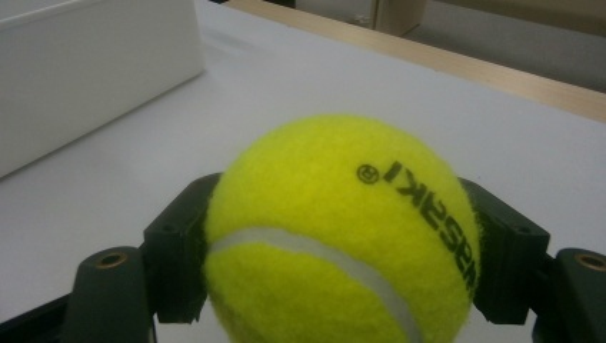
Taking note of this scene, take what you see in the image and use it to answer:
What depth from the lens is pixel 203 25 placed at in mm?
415

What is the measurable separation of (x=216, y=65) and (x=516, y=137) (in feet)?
0.97

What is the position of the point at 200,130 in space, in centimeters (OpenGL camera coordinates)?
(-8.6, 3.4, -26.2)

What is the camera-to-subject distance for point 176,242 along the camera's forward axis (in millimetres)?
63

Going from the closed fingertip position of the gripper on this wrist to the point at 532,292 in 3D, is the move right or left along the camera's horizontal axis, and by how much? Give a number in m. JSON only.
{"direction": "right", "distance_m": 0.041}

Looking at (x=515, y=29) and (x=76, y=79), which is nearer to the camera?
(x=76, y=79)

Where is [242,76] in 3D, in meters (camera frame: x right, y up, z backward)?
(-0.062, 0.098, -0.322)

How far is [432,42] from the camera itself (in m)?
1.81

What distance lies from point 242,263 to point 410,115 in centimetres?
25.0

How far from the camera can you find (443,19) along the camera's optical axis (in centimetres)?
201.3

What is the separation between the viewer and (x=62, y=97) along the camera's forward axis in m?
0.23

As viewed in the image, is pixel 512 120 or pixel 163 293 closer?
pixel 163 293

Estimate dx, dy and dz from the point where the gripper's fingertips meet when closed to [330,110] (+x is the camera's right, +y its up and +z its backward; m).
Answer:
(0.016, 0.060, -0.165)

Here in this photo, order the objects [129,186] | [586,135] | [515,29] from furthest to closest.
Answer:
1. [515,29]
2. [586,135]
3. [129,186]

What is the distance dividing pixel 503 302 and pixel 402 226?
39 mm

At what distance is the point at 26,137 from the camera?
22.3 centimetres

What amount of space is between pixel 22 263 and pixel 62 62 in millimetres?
137

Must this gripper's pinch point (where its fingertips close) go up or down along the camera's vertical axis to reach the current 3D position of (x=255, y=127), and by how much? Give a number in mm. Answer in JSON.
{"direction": "up", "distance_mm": 43}

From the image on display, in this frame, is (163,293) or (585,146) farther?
(585,146)

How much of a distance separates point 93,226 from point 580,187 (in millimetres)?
327

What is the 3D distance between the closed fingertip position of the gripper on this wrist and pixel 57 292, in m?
0.17

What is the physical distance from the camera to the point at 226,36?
1.277ft

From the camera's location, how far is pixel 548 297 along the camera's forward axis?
6.2cm

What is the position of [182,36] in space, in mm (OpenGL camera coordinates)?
(-109, 123, -281)

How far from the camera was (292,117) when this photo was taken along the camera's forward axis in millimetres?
272

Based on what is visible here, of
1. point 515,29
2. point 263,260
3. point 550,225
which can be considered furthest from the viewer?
point 515,29

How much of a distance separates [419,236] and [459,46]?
206.8cm
